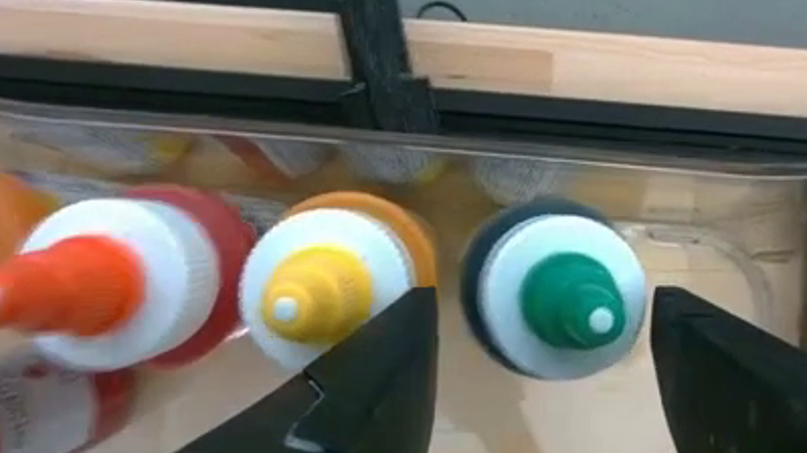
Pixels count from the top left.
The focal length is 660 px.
Please say if the yellow-tipped bottle at (324, 274) is on the left or right of the tool. Reply in plain English. -> From the hand's current position, the yellow-tipped bottle at (324, 274) is to the left.
in gripper frame, up/down to the orange-tipped red bottle at (116, 280)? Reply in plain English. -> The gripper's vertical error to the orange-tipped red bottle at (116, 280), expressed in its own frame, is 1.3 cm up.
Operator question: is the orange-tipped red bottle at (116, 280) on the right of the gripper? -> nope
For the fingers to point straight at the green-tipped bottle at (553, 300), how much horizontal and vertical travel is needed? Reply in plain English. -> You point straight at the green-tipped bottle at (553, 300) after moving 0.2 cm to the left and 0.9 cm up.
